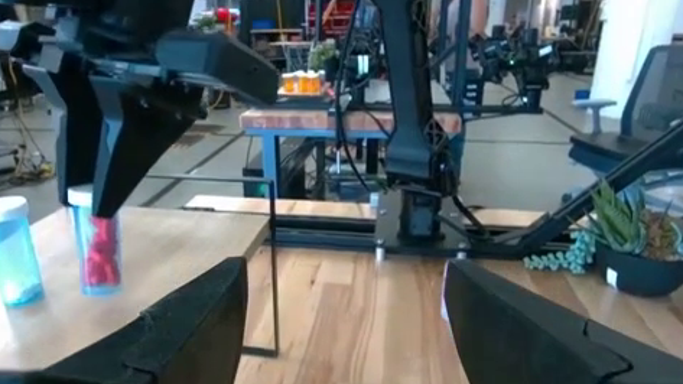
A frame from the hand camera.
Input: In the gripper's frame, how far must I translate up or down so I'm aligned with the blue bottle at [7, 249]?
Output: down: 6.5 cm
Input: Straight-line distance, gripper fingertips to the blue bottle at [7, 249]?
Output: roughly 25.2 cm
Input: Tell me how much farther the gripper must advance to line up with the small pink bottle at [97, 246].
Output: roughly 14.7 cm
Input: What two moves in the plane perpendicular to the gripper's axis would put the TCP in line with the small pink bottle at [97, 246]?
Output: left: 13.6 cm; down: 6.2 cm
